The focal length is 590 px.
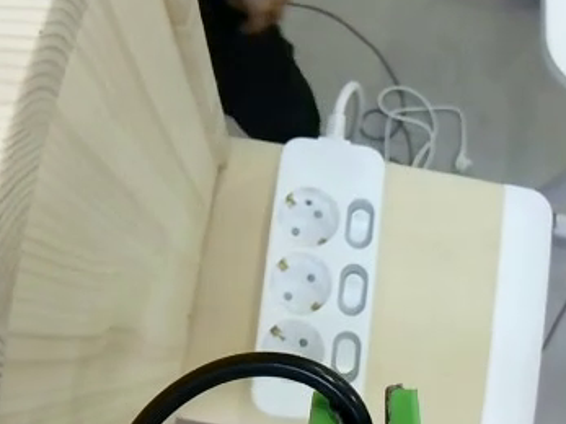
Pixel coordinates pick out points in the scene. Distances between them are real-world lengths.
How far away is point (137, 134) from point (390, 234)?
9.39 inches

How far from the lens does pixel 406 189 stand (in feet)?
1.36

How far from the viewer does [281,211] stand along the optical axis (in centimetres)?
37.5

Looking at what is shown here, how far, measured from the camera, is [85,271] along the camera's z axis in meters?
0.18

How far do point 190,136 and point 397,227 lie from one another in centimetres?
17.4

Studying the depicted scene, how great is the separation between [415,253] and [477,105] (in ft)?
3.71

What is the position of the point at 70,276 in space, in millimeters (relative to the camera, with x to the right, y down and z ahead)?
(-62, 18, 165)

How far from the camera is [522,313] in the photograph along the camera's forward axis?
1.291 ft

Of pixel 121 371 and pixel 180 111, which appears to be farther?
pixel 180 111

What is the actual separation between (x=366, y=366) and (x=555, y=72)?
13.46 inches

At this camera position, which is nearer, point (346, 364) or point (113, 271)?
point (113, 271)

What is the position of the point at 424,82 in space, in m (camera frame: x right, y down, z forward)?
(0.348, -0.329, 1.433)

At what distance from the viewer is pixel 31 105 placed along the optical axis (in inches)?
4.88

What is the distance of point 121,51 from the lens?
0.17 meters

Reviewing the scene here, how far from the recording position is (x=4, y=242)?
0.12 metres

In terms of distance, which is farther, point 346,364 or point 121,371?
point 346,364

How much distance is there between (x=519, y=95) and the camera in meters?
1.43

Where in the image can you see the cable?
(203, 379)
